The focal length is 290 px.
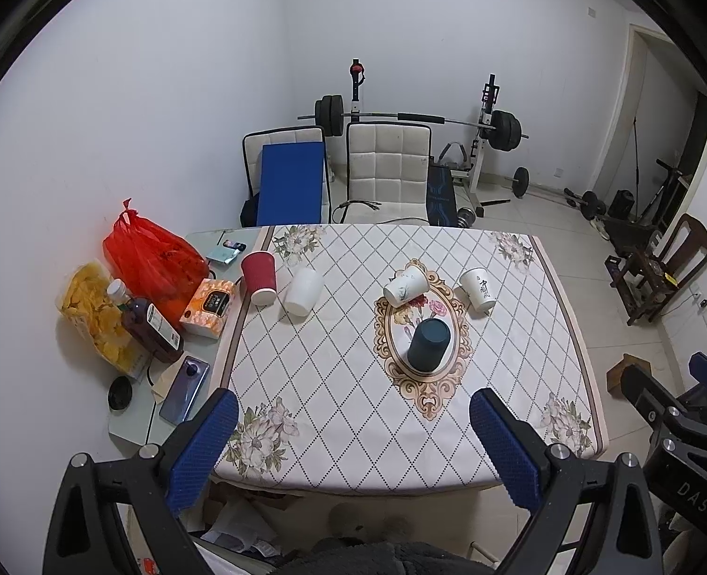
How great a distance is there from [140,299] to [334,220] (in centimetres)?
103.2

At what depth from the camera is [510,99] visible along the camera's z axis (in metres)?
1.775

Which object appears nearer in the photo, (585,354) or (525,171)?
(585,354)

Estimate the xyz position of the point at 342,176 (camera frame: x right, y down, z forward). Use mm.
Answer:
(-95, -965, 2388)

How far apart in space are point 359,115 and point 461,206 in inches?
41.72

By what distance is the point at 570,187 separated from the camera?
2.325 m

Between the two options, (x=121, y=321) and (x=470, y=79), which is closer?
(x=121, y=321)

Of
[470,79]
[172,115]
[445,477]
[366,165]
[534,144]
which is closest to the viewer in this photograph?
[445,477]

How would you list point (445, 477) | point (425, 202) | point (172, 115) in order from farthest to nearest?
point (425, 202)
point (172, 115)
point (445, 477)

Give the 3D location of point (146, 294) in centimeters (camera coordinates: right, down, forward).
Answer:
(-48.1, 0.9, 54.5)

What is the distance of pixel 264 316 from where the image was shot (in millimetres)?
642

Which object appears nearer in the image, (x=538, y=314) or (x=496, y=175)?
(x=538, y=314)

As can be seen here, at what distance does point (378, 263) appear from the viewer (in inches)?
29.04

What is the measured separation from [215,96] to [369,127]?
69.7cm

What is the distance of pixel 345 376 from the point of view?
545 millimetres

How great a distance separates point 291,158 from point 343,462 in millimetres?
1215

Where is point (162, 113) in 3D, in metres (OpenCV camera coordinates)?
(-0.569, -0.535, 0.609)

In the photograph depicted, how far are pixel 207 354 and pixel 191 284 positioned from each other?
18.3cm

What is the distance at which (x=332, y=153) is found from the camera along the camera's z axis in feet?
7.347

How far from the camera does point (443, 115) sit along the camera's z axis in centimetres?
200.1

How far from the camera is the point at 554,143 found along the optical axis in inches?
78.55

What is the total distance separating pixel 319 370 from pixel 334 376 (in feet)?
0.112

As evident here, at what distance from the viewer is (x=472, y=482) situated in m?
0.396
